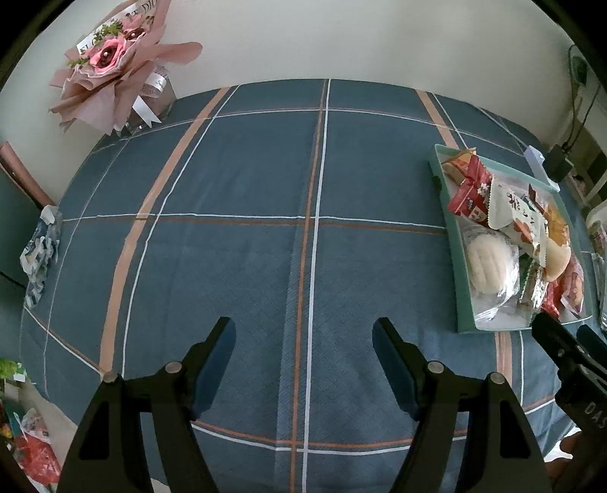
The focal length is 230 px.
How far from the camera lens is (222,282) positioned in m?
0.21

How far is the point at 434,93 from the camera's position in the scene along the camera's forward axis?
365mm

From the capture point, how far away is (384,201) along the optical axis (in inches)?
9.41

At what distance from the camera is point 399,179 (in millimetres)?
252

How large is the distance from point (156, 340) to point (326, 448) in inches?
7.29

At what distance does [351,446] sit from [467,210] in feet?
0.77

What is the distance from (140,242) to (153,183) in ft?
0.34

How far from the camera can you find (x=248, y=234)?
0.23 m

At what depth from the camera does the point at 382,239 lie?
22.0 centimetres

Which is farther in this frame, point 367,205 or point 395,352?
point 367,205

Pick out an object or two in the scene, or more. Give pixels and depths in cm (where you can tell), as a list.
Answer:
- pink flower bouquet (114, 65)
- crumpled wrapper (42, 243)
- tray (461, 281): 17.9 cm

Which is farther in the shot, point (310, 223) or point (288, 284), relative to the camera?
point (310, 223)

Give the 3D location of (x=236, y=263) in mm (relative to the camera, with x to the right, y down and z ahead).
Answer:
(-63, 3, 219)

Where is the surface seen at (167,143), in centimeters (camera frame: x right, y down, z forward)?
(-24.1, -20.8, 32.8)

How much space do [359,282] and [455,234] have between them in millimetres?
111

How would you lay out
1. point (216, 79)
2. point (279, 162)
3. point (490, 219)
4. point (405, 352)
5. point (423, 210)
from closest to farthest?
1. point (405, 352)
2. point (490, 219)
3. point (423, 210)
4. point (279, 162)
5. point (216, 79)

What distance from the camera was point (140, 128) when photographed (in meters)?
0.38

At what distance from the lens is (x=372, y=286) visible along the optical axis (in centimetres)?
20.2
